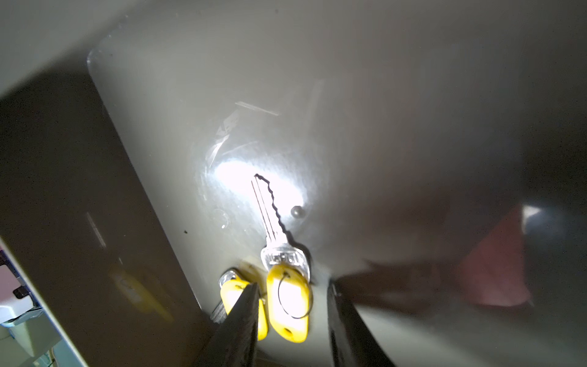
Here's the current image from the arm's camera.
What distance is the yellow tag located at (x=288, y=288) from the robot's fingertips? 0.4 centimetres.
